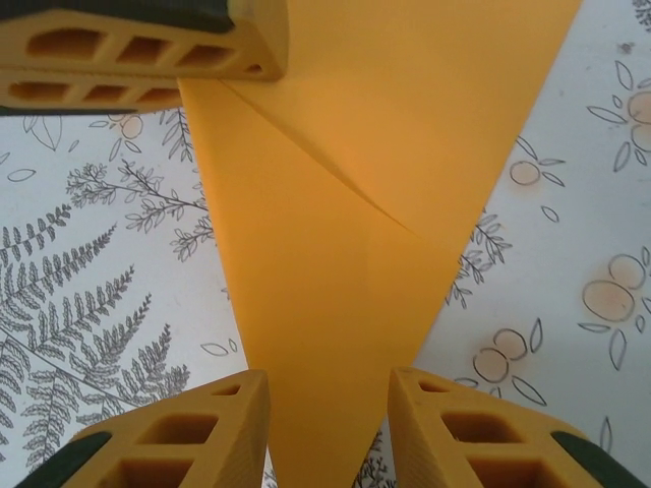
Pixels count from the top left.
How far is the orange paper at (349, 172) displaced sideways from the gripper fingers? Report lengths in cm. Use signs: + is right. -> 0.6
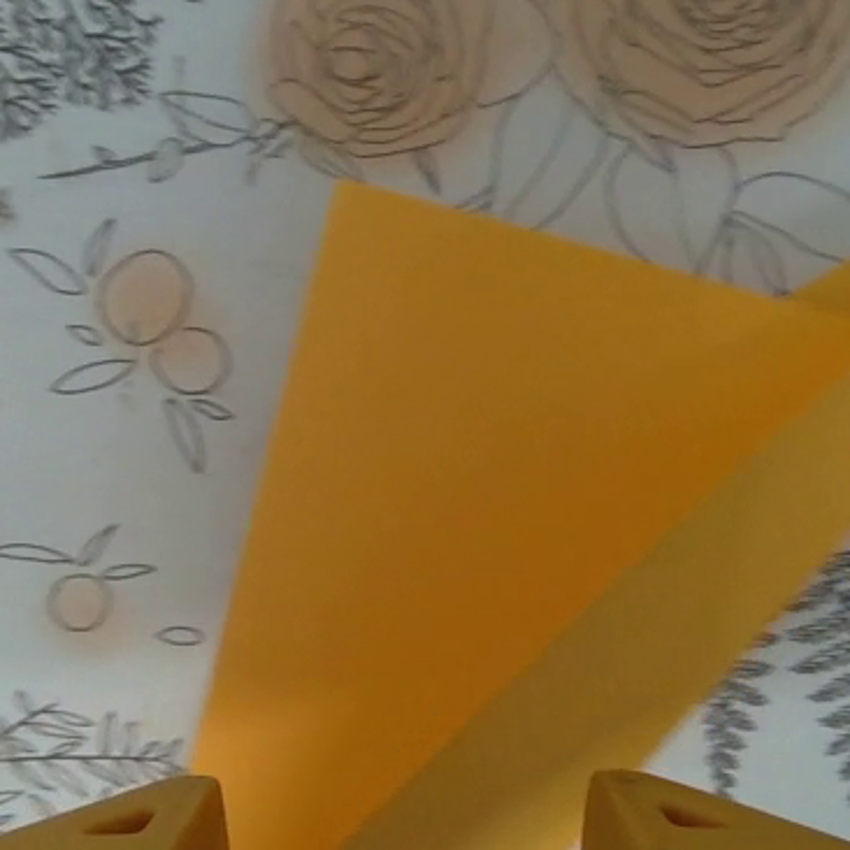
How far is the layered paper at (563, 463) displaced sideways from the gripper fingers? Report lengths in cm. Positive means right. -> 2.0
